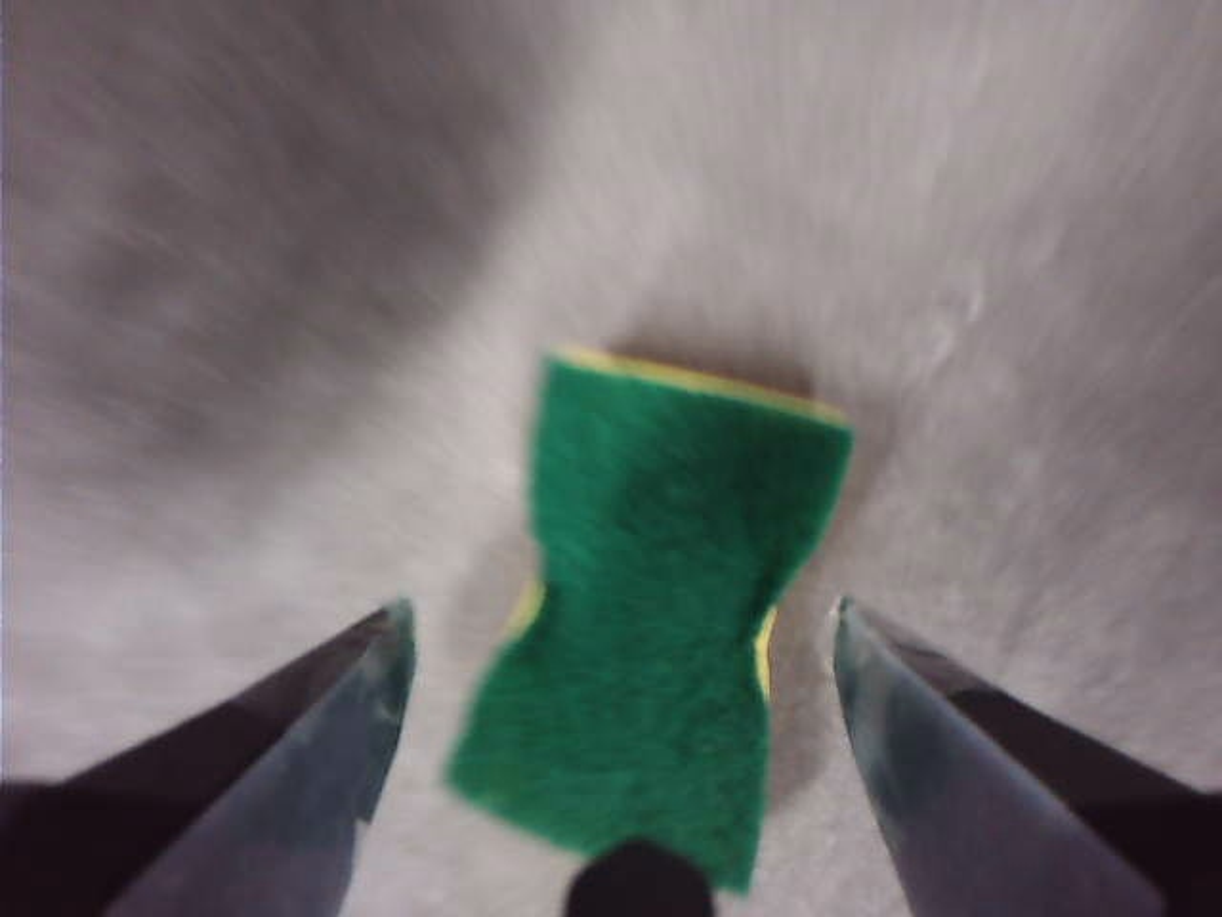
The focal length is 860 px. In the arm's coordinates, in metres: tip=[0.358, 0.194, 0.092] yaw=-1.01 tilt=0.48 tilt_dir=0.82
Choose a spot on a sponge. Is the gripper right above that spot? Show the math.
Sponge: at (659, 640)
Going straight down, the gripper lands at: (652, 601)
Error right in the image: about 0.002 m
Error up in the image: about -0.007 m
Image right, in the arm's axes = (cos(yaw), sin(yaw)) = (cos(-1.01), sin(-1.01)) = (0.532, -0.847)
Image up, in the arm's axes = (-sin(yaw), cos(yaw)) = (0.847, 0.532)
Move = error right * image right + error up * image up = 0.002 * (0.532, -0.847) + (-0.007) * (0.847, 0.532) = (-0.005, -0.005) m
Goal = tip + move = (0.358, 0.194) + (-0.005, -0.005) = (0.353, 0.189) m
Length of the move = sqrt((-0.005)^2 + (-0.005)^2) = 0.007 m
Lined up (within 0.02 m)? 0.007 < 0.02, so yes
